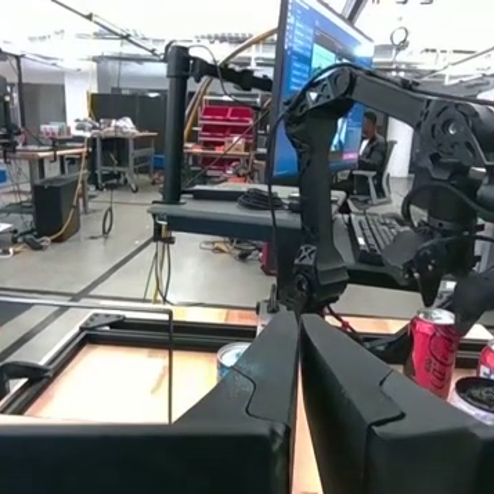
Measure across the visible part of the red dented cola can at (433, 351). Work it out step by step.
Real size ≈ 5.4 cm
Opposite edges: (413, 348), (455, 356)
Size in pixels = √((455 - 413)² + (356 - 348)²) = 43 px
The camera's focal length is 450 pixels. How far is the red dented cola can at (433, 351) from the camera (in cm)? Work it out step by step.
Depth = focal length × real size / size in pixels = 450 × 5.4 / 43 = 56.5 cm
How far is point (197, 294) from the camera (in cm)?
317.6
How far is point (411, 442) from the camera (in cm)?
4.8
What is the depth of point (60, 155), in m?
4.631
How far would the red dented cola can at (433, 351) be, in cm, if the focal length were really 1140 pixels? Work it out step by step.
Depth = focal length × real size / size in pixels = 1140 × 5.4 / 43 = 143.2 cm
